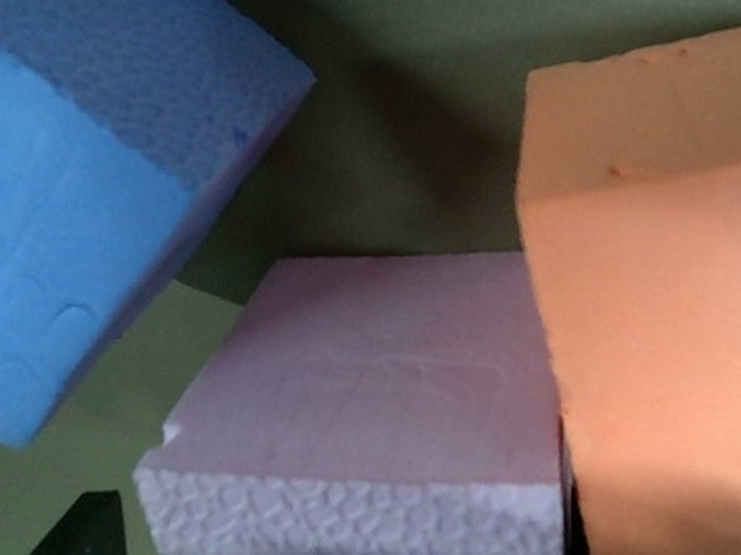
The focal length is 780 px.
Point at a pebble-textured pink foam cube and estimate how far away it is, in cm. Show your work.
Position in the image: (352, 483)
Edges: (138, 485), (560, 474)
Size in pixels = √((560 - 138)² + (485 - 474)²) = 422 px
True size ≈ 6.0 cm
Depth = focal length · true size / size in pixels = 780 · 6.0 / 422 = 11.1 cm
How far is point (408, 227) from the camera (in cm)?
15.6
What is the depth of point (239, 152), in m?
0.11
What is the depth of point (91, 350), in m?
0.11
